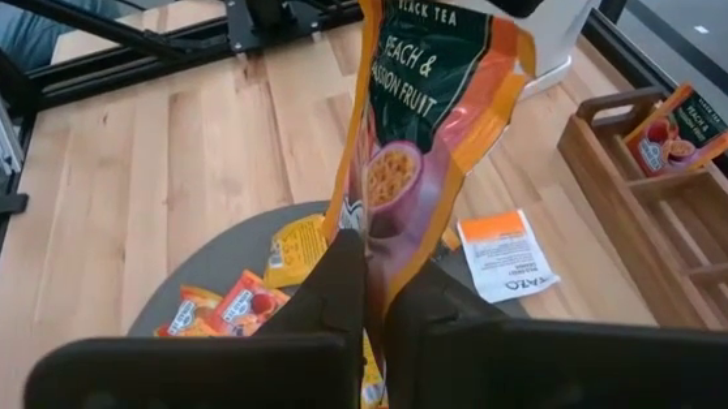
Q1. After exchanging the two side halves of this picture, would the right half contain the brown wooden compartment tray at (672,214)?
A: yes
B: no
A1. B

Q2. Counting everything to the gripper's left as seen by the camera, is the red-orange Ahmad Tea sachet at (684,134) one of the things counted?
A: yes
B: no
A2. B

